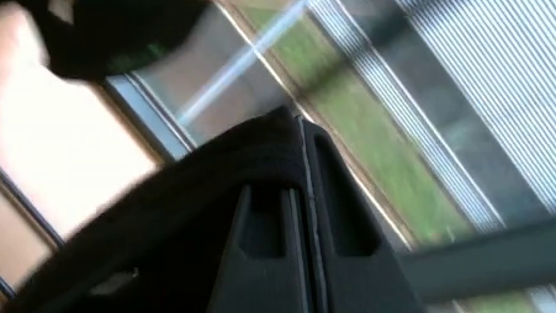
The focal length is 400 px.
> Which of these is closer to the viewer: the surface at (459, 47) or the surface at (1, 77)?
The surface at (459, 47).
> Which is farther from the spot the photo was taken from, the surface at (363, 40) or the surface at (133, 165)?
The surface at (133, 165).
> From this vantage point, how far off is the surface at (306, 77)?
~107.3 cm.
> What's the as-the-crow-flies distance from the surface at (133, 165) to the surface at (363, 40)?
~76.4 cm.
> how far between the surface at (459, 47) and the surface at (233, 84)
~61.8 cm.
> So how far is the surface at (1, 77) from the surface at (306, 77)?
~83.6 cm.
